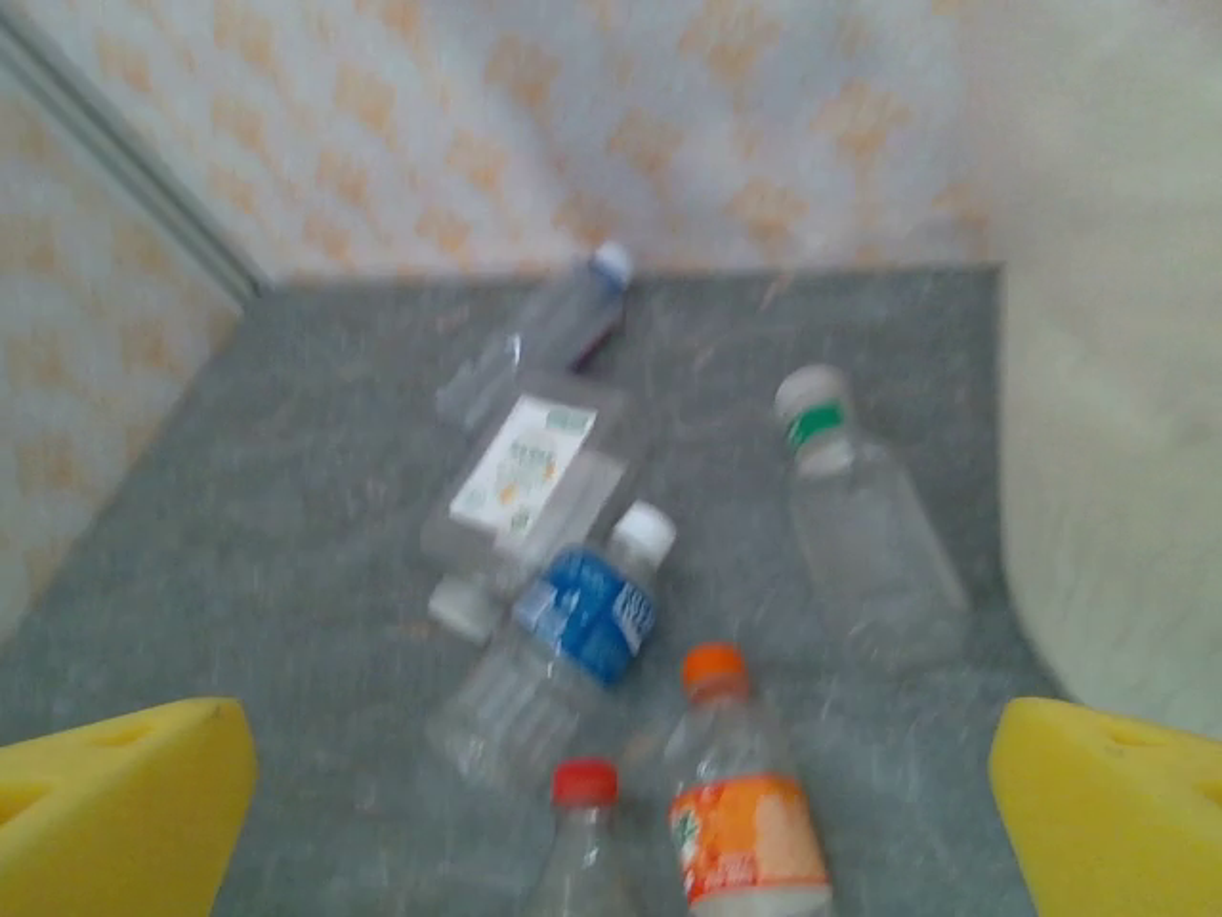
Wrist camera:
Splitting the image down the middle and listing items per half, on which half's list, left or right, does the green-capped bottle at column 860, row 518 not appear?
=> left
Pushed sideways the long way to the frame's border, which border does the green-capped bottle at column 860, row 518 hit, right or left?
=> left
